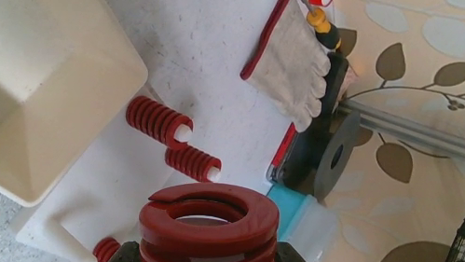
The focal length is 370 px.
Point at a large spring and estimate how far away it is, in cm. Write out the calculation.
Location: (153, 118)
Endpoints: (152, 136), (166, 107)
Apparent size = sqrt((166 - 152)^2 + (136 - 107)^2) = 32 px
Real size: about 2.7 cm
Depth = focal length * real size / apparent size = 370 * 2.7 / 32 = 31.2 cm
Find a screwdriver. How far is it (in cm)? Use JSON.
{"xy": [327, 33], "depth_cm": 57.1}
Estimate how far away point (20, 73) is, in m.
0.241
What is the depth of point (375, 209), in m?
0.766
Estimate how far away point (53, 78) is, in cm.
25.6
